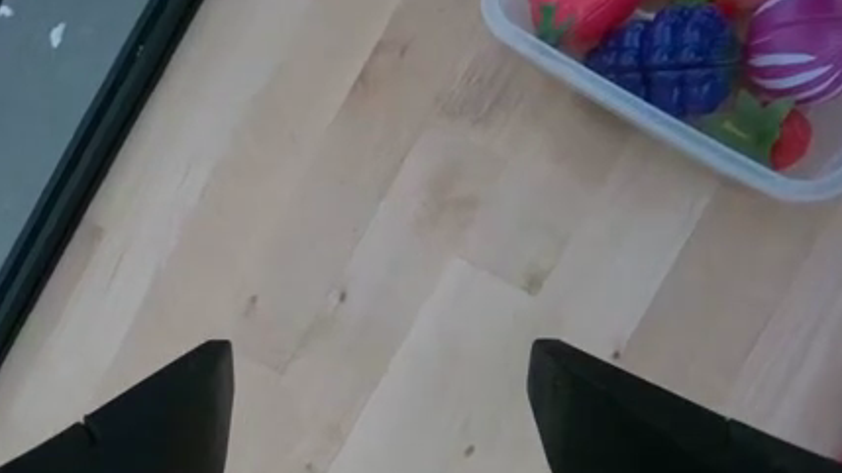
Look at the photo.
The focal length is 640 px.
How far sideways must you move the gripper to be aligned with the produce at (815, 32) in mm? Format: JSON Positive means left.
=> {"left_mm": -186}
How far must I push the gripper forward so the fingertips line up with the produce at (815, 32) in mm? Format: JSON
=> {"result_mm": 175}
